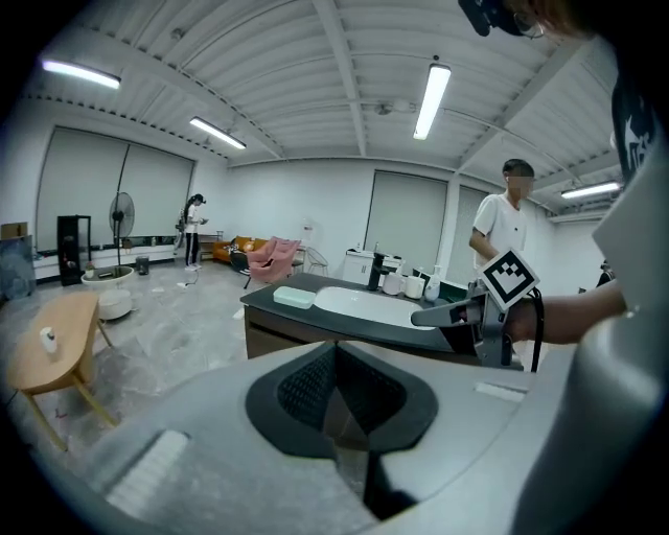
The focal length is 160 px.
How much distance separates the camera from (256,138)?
2338 mm

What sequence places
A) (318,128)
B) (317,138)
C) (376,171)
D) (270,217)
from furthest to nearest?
(270,217) > (376,171) > (317,138) > (318,128)

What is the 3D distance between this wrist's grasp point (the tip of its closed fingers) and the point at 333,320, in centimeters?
33.0

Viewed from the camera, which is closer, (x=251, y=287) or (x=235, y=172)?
(x=251, y=287)

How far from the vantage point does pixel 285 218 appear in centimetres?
346.8

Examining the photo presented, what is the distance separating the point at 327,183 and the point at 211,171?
321.8cm

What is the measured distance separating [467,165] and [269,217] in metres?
4.300

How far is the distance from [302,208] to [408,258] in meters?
2.543

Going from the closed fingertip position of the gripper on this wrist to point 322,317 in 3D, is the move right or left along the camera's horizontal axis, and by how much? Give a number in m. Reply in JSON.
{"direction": "left", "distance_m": 0.041}

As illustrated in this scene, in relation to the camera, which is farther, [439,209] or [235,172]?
[235,172]

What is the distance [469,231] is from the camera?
2739 millimetres

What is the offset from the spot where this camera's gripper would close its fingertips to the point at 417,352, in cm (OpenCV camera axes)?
(20.3, 16.7, 23.2)

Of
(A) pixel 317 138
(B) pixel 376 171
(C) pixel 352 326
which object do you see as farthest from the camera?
(B) pixel 376 171

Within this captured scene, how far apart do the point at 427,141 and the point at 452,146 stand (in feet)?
1.544

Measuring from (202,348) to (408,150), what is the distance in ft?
13.870

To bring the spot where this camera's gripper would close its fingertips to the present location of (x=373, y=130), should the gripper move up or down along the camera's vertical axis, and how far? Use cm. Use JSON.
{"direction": "up", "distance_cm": 237.3}

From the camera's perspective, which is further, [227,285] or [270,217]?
[270,217]

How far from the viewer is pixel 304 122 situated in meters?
2.149

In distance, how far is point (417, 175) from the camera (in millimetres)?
2826

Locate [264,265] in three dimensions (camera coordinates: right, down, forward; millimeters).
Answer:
(-1113, 5, 2419)

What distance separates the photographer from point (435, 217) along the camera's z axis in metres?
2.937

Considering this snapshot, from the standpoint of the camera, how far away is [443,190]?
281.6cm

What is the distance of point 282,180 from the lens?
3.401 meters

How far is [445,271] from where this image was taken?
9.490 feet

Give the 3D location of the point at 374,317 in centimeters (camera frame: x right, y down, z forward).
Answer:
(13.0, 16.5, 48.2)

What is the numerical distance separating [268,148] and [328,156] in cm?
130.5

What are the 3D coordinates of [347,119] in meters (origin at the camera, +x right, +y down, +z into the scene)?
(0.216, -2.351, 1.989)
